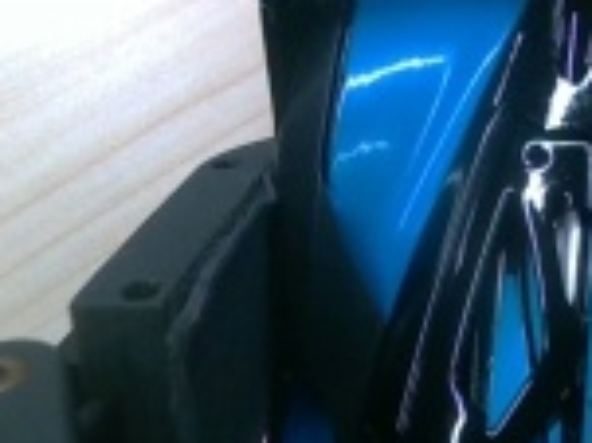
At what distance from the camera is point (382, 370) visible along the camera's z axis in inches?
3.19

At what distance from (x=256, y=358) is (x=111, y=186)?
0.503 ft

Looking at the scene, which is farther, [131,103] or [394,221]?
[131,103]

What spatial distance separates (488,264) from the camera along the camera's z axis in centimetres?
7.7

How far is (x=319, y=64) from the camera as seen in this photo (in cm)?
8.1

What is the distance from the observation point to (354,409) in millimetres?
82

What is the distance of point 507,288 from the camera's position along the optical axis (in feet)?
0.25

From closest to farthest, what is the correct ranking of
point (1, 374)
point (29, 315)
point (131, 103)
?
point (1, 374), point (29, 315), point (131, 103)

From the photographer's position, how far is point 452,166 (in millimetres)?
78

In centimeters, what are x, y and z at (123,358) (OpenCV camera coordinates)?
(-1.2, 1.0, 7.1)

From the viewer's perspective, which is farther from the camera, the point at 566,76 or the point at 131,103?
the point at 131,103

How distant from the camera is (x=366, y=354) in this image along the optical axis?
0.08 m

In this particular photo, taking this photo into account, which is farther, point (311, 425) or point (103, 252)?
point (103, 252)

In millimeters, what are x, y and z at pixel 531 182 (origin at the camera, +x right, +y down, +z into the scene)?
(22, -3, 76)

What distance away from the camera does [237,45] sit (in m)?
0.25

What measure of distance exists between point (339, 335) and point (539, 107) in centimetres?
2.8

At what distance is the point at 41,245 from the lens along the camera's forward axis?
0.22 m

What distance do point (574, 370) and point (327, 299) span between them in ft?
0.08

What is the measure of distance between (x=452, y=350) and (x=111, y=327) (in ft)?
0.10

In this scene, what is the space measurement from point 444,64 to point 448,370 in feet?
0.09

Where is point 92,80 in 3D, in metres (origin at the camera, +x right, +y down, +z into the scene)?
(-0.054, -0.039, 0.249)

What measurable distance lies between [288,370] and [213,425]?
1.2 centimetres

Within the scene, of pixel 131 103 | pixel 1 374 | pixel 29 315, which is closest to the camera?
pixel 1 374
